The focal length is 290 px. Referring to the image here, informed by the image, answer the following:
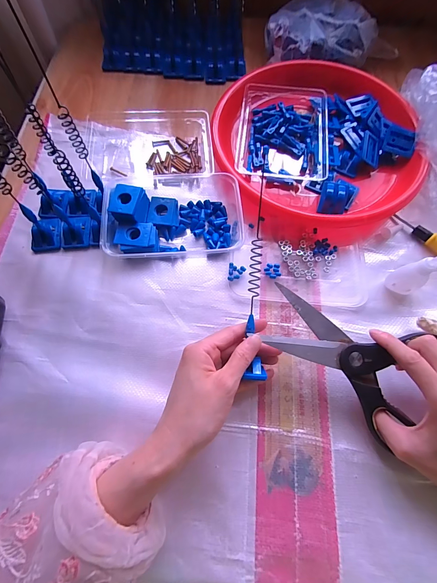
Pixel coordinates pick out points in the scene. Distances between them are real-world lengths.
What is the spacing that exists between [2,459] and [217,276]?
28.5cm

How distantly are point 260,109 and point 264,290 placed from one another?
0.982ft

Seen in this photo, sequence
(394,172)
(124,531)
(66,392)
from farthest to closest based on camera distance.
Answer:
(394,172) > (66,392) > (124,531)

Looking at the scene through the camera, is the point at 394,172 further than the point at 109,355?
Yes

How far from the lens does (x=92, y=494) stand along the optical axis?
0.219m

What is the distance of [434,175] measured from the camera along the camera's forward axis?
0.384 metres

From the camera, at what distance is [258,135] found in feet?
1.428

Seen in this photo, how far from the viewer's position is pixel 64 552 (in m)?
0.196

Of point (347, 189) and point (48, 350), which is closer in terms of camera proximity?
point (48, 350)

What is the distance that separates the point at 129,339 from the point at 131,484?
14.4 cm

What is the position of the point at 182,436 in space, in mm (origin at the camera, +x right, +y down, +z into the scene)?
(-28, 115, 233)

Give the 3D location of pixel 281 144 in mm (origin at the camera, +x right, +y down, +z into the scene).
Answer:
(94, -219, 430)

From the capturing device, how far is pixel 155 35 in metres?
0.510

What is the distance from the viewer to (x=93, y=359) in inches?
12.59

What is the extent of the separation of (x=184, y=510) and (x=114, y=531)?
7.8cm

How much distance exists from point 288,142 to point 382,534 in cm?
47.5

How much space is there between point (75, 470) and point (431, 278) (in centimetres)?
43.3

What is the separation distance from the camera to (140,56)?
0.495m

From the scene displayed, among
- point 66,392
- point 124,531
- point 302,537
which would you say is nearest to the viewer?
point 124,531

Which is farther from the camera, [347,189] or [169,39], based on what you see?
[169,39]

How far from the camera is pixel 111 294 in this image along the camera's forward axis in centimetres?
34.6

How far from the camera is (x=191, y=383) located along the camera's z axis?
0.249 m

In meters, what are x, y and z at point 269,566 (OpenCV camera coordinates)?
(0.045, 0.241, 0.258)
